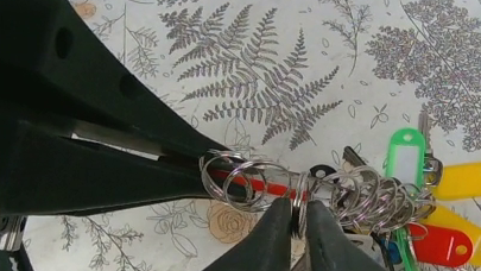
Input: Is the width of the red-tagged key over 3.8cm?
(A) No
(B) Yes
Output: (A) No
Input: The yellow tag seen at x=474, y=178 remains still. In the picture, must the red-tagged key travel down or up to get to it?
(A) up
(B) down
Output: (A) up
